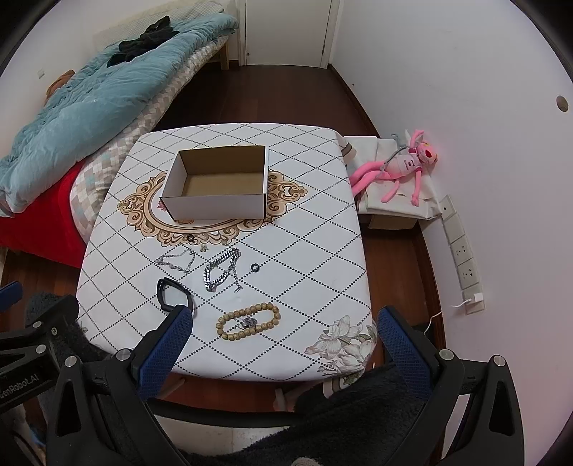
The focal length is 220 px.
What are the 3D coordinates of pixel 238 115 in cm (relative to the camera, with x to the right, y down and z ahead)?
(-29.9, -81.8, 122.9)

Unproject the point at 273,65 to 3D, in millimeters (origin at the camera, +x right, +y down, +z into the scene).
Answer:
(-118, -1824, 1722)

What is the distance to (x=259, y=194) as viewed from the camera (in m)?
0.33

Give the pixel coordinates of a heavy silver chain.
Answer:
(220, 270)

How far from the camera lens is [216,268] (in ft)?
1.12

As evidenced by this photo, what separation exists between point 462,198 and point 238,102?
1.46 meters

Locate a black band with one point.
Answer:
[174, 293]

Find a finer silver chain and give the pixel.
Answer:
(178,261)

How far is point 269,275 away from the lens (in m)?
0.34

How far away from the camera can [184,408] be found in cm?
27.1

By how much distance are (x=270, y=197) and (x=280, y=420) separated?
0.40 m

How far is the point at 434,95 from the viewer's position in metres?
0.59

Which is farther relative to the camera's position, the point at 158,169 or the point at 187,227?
the point at 158,169

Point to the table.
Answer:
(322,229)

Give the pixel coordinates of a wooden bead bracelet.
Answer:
(248, 322)

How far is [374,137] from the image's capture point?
862 mm

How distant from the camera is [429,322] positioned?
727 mm

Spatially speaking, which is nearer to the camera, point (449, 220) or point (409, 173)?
point (449, 220)

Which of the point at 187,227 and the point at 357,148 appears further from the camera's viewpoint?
the point at 357,148

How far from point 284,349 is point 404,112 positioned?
1110mm

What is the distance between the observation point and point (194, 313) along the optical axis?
1.003ft

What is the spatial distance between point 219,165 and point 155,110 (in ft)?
1.61

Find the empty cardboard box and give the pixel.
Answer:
(218,194)
